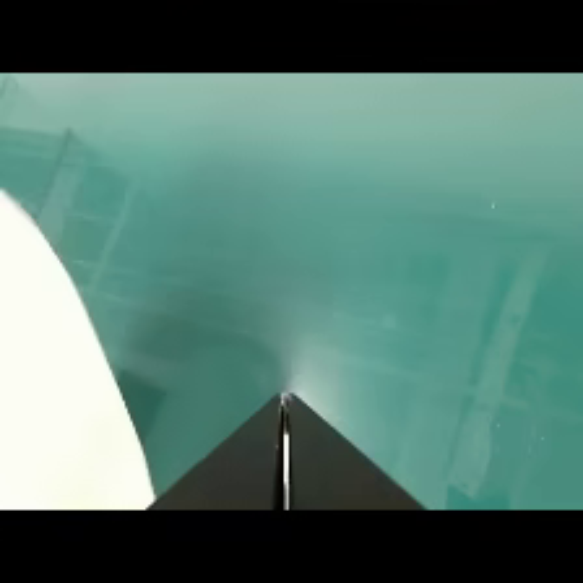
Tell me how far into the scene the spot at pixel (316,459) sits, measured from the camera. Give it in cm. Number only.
12.2
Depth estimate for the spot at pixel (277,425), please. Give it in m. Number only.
0.143
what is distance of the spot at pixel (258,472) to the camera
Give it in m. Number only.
0.118
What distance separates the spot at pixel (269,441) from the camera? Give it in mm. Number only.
133
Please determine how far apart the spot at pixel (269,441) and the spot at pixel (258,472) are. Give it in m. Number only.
0.016
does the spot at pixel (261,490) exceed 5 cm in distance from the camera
yes
